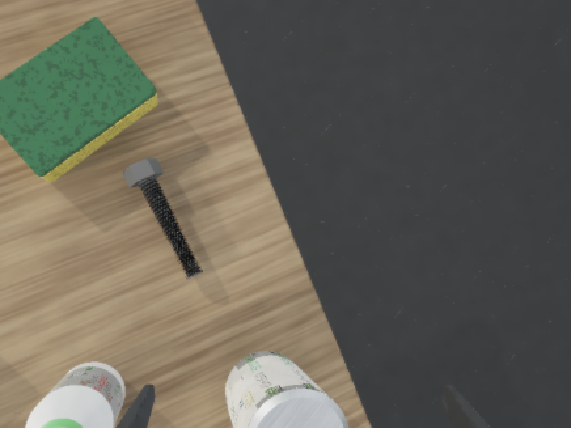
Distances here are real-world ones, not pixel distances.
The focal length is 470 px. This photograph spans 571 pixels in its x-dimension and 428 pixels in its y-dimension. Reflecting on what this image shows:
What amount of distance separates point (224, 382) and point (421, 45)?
125.2 centimetres

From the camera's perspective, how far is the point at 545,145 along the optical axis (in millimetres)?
1441

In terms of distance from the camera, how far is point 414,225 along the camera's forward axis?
1.324 metres

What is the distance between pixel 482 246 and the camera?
1366 millimetres

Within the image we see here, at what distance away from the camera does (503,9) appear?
1446 millimetres

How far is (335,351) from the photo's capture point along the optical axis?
405 mm

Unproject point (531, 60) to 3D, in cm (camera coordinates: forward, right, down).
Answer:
(145.3, 74.8, -46.4)

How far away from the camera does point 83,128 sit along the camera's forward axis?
1.130ft

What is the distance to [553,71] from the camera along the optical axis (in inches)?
57.80

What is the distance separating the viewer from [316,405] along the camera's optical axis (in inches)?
10.81

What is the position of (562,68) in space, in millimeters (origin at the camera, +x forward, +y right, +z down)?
(1477, 858, -447)
